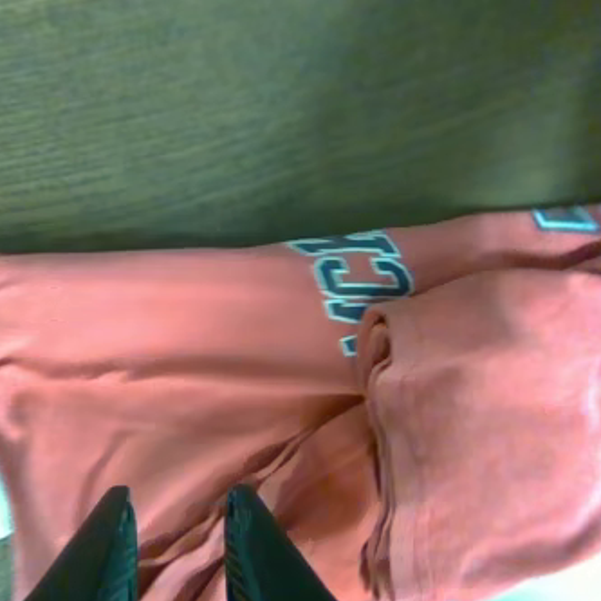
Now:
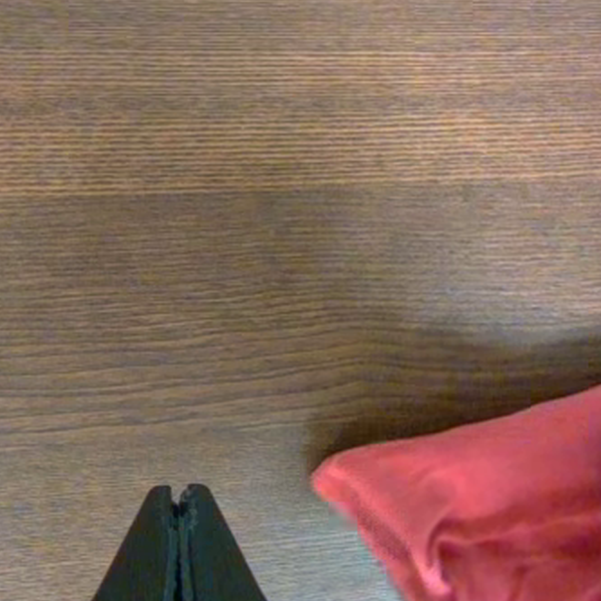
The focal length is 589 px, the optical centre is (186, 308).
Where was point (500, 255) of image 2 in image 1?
[116, 79]
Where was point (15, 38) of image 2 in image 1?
out of view
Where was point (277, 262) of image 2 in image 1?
out of view
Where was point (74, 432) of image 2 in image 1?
out of view
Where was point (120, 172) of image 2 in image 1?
out of view
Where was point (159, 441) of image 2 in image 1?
out of view
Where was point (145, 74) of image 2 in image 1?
out of view
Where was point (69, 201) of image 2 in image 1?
out of view
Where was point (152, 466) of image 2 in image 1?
out of view
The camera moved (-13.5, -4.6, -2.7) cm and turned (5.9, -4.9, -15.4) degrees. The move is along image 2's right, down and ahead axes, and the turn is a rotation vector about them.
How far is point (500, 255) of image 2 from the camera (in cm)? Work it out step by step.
Match in image 1: (116, 79)
Lens distortion: small
Without the rotation = (116, 79) rotated by (-5.9, 4.9, 15.4) degrees = (221, 143)
Disparity in x = 221 − 500 = -279 px
Pixels from centre = 221 − 186 = 35 px
Depth = (focal length × move right − pixels from centre × move ahead) / disparity = (589 × (-13.5) − 35 × (-2.7)) / (-279) = (-7951.5 − (-94.5)) / (-279) = -7857 / (-279) = 28.2 cm
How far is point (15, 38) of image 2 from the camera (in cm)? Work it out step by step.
Match in image 1: out of view, so can't triangulate
Depth ≈ 24.5 cm
